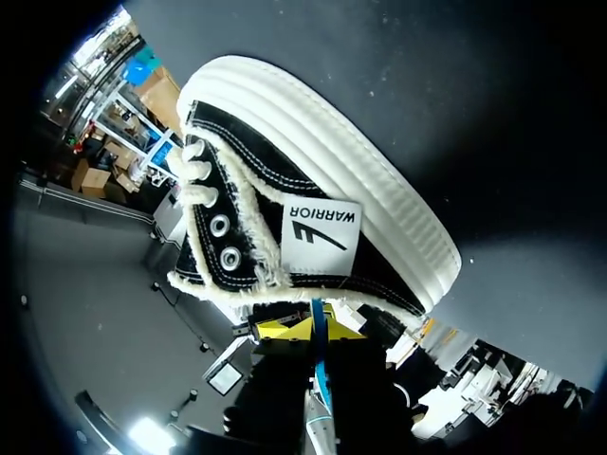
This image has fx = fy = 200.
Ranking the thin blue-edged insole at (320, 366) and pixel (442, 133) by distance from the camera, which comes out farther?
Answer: the thin blue-edged insole at (320, 366)
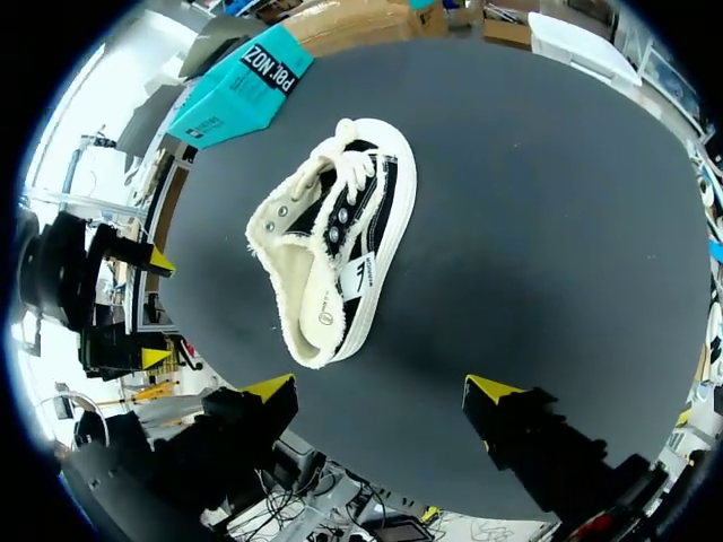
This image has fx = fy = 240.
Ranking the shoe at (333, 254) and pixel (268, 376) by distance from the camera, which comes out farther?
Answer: pixel (268, 376)
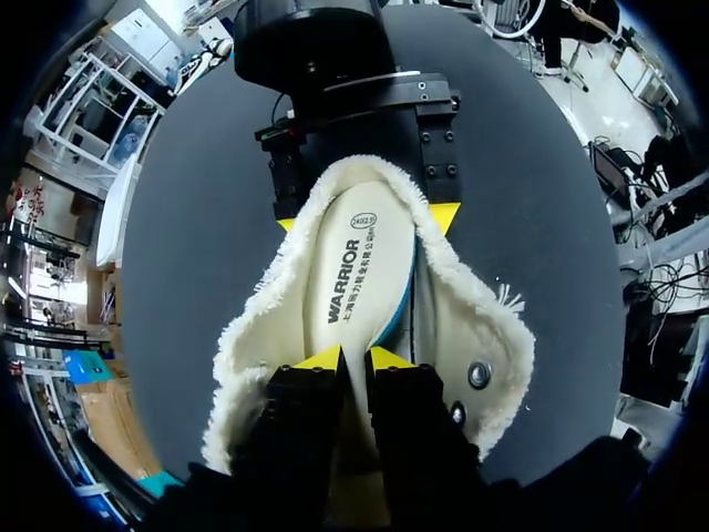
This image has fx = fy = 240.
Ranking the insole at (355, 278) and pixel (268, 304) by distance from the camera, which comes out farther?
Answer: the insole at (355, 278)
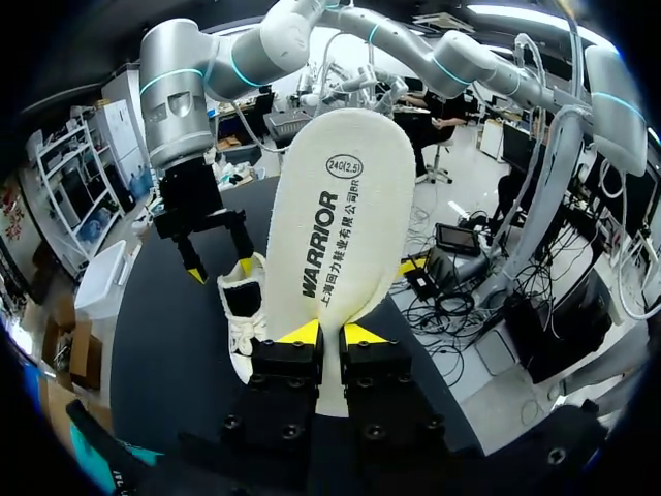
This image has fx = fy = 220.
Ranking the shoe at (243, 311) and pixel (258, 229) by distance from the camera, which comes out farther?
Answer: pixel (258, 229)
